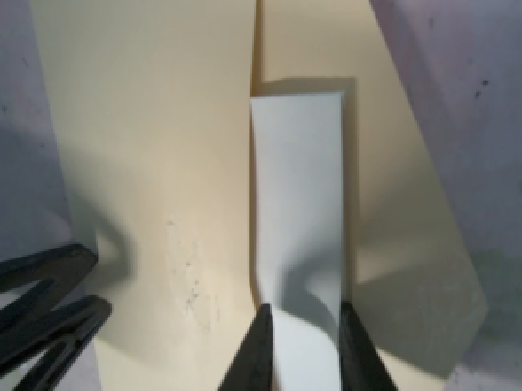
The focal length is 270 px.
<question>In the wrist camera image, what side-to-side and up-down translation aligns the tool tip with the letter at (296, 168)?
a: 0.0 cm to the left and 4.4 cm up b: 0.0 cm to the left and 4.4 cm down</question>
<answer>a</answer>
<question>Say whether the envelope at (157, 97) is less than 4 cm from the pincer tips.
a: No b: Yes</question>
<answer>a</answer>
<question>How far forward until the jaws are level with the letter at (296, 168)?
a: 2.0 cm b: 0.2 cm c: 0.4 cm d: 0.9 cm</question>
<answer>a</answer>
